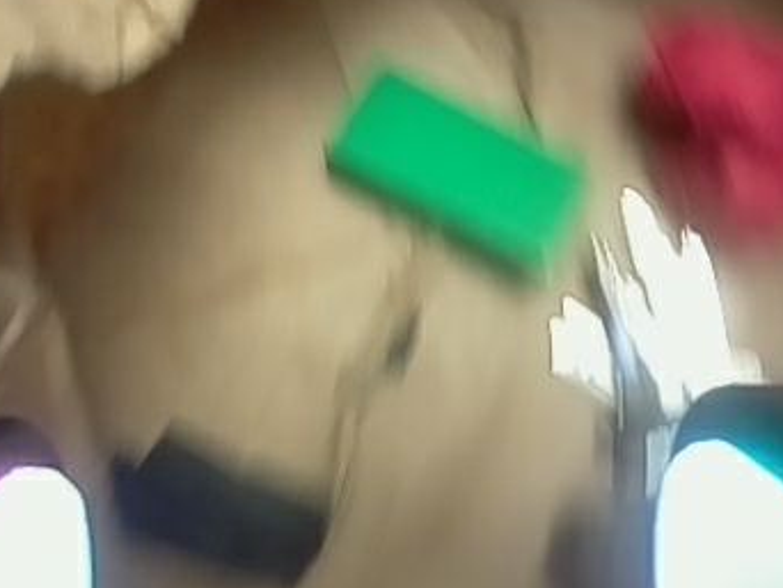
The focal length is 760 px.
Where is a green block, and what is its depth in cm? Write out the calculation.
Location: (479, 177)
Endpoints: (430, 221), (484, 120)
Apparent size = sqrt((484 - 430)**2 + (221 - 120)**2) = 115 px
Physical size ~ 2.8 cm
Distance = focal length * physical size / apparent size = 760 * 2.8 / 115 = 18.5 cm
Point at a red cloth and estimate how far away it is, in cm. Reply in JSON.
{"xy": [754, 113], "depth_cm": 15.1}
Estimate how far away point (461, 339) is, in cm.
17.9
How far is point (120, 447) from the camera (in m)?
0.176
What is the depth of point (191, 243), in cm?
18.7
